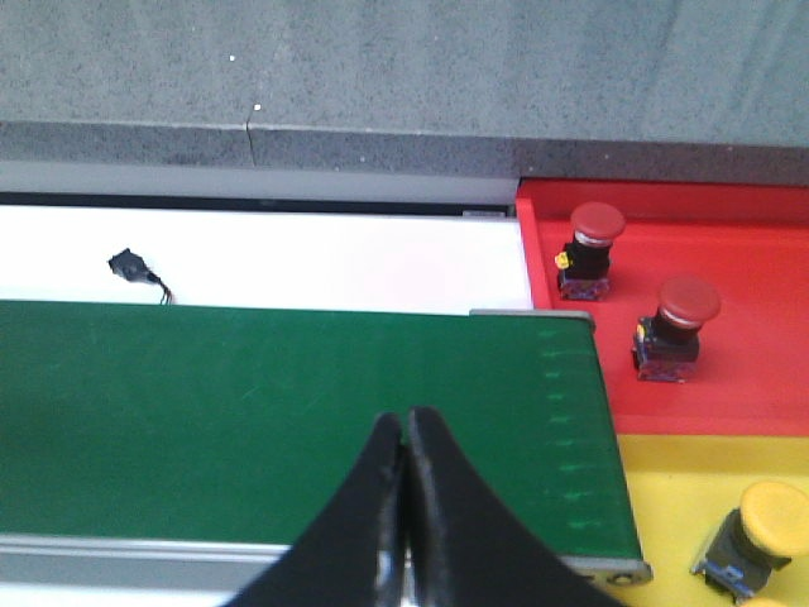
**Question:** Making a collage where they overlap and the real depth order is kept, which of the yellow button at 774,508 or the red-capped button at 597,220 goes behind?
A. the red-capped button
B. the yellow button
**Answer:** A.

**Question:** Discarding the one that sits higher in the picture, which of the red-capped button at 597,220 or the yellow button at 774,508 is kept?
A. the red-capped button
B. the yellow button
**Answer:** B.

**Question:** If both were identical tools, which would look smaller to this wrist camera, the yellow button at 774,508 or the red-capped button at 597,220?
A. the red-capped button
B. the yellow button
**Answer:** A.

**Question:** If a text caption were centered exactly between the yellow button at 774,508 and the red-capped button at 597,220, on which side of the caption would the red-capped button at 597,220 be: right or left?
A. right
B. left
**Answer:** B.

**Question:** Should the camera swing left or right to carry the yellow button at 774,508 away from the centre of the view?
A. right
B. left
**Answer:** B.

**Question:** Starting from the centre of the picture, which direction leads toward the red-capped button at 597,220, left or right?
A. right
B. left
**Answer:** A.

